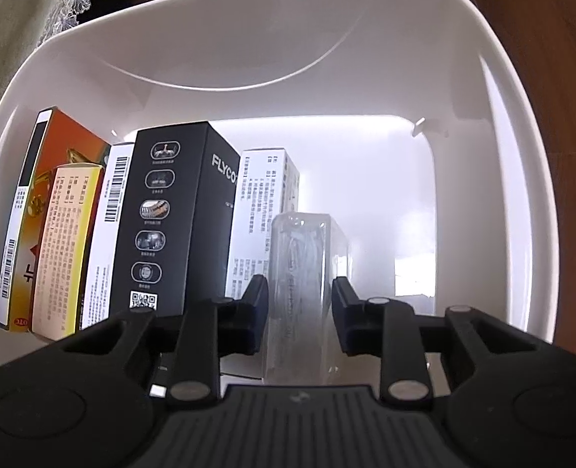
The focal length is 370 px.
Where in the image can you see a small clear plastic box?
(303, 274)

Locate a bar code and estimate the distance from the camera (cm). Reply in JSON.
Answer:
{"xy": [116, 188], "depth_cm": 18.8}

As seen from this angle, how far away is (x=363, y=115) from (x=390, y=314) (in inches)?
6.99

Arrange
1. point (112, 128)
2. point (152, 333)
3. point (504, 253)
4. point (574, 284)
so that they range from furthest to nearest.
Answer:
point (574, 284), point (112, 128), point (504, 253), point (152, 333)

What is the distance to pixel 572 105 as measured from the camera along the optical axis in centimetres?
35.4

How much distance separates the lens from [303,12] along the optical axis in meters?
0.167

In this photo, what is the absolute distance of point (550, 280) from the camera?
0.308 feet

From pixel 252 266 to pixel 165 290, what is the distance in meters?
0.046

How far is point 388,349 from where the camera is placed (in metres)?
0.075

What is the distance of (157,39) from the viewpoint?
191 mm

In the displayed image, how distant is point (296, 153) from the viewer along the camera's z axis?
24.4cm

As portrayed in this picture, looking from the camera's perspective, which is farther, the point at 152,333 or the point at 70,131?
the point at 70,131

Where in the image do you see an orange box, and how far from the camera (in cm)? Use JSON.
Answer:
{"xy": [33, 224], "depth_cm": 19.3}

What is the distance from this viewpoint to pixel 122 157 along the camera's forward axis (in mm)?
192

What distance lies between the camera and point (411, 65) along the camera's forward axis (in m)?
0.181

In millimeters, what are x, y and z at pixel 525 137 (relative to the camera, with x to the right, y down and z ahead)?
(82, -32, 107)

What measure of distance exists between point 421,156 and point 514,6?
0.420 meters

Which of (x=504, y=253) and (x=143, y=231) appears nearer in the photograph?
(x=504, y=253)

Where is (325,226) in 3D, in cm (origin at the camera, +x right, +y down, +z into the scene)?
(1.4, -0.3, 14.2)

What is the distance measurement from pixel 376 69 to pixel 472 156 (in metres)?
0.083
